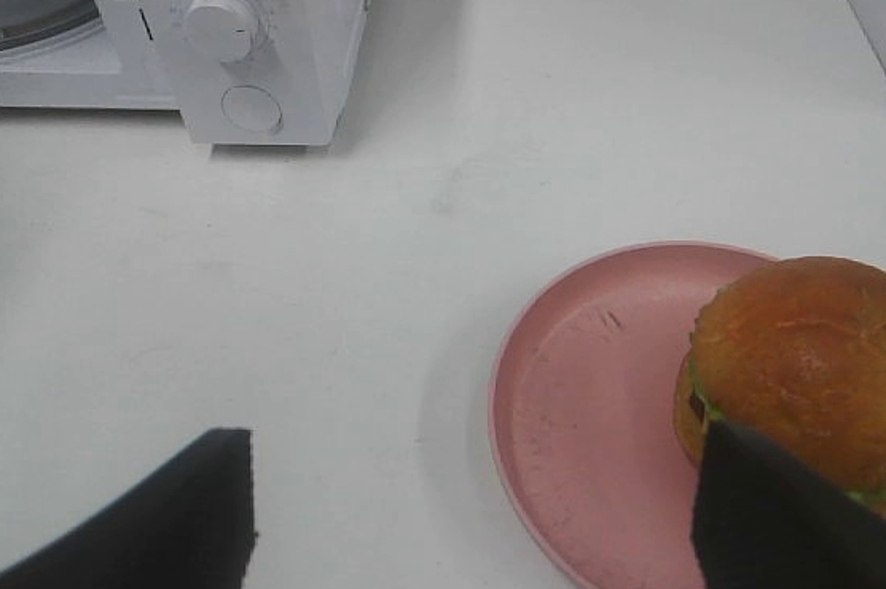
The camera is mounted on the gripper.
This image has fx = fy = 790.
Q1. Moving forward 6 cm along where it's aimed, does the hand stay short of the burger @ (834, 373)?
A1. yes

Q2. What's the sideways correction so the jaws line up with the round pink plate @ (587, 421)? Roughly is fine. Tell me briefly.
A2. 6 cm to the right, more or less.

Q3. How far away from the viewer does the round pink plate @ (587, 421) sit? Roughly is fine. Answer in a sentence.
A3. I'd estimate 40 cm.

